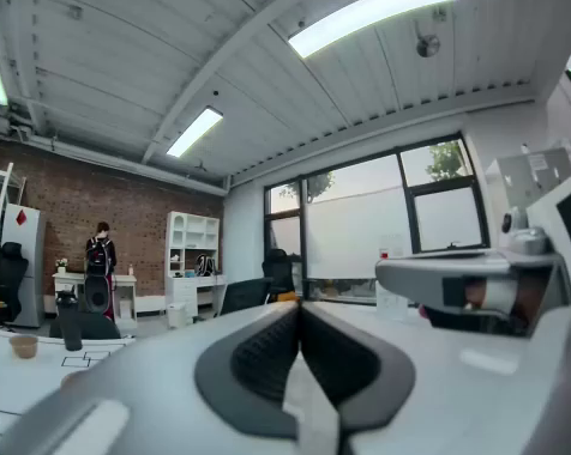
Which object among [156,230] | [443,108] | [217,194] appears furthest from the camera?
[217,194]

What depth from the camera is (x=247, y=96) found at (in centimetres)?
174.9

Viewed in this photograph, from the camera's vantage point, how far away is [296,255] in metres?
3.116

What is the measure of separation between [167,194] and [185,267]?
1.470 meters

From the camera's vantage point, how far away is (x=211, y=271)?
319.7cm

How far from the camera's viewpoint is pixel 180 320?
2.350m

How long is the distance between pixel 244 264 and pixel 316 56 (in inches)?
136.07

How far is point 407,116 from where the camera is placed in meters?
1.810

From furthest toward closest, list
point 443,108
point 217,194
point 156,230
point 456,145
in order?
point 217,194, point 156,230, point 456,145, point 443,108

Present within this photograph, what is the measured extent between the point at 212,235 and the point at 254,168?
64.48 inches

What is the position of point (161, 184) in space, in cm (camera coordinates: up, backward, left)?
(79.3, -312.7, 244.3)

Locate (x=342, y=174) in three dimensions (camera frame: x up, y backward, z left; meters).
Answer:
(0.875, -2.811, -0.938)

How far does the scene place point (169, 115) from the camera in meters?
1.697

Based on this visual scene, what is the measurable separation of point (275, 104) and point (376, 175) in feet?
5.781

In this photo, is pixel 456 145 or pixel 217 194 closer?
pixel 456 145

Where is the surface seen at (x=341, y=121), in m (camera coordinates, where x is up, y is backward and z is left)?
(1.472, -2.198, -0.769)

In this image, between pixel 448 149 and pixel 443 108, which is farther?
pixel 448 149

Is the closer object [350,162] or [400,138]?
[400,138]

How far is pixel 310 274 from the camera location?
2972 mm

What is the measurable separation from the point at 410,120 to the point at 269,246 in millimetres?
3149

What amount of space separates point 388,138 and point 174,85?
275.9 centimetres

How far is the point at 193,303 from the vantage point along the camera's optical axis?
2.808 metres

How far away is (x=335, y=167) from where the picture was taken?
2.887m
